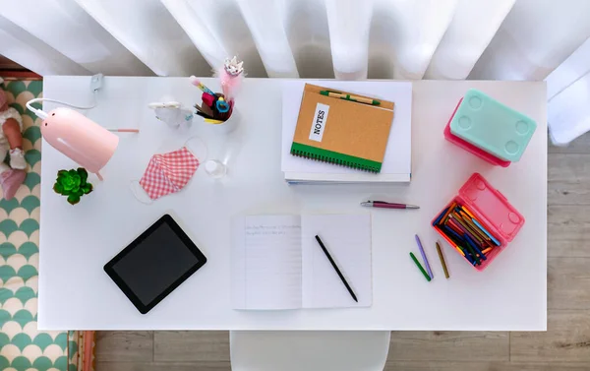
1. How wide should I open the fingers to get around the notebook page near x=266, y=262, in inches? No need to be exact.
6 inches
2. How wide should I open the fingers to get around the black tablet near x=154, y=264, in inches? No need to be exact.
6 inches
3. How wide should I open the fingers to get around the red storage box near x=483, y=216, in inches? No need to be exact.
6 inches
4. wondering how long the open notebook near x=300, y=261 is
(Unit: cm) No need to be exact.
32 centimetres
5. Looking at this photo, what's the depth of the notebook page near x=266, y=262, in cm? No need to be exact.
181 centimetres
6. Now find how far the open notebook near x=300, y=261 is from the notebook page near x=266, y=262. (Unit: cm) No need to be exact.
8 centimetres
